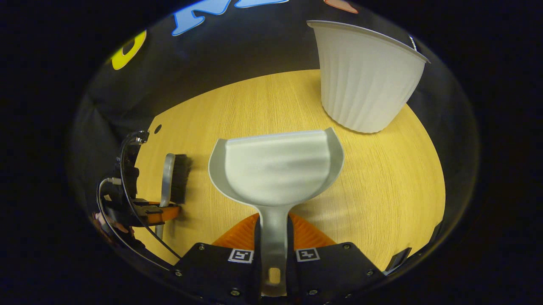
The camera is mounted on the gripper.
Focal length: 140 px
(1) Which is more close to camera, the spot at pixel x=242, y=94 or the spot at pixel x=307, y=218?
Solution: the spot at pixel x=307, y=218
(2) Camera distance of the spot at pixel x=329, y=242? Round it.
Solution: 8 centimetres
(3) How far apart, point to point, are the spot at pixel x=329, y=242 and the spot at pixel x=256, y=130? Round it.
Solution: 26 centimetres
(4) Is the spot at pixel x=356, y=239 more remote from the camera than the spot at pixel x=384, y=164?
Solution: no
(5) What's the depth to the spot at pixel x=366, y=116? Round it.
Solution: 17 centimetres
(6) Looking at this photo, what's the depth of the spot at pixel x=256, y=130? Round it.
Solution: 29 centimetres
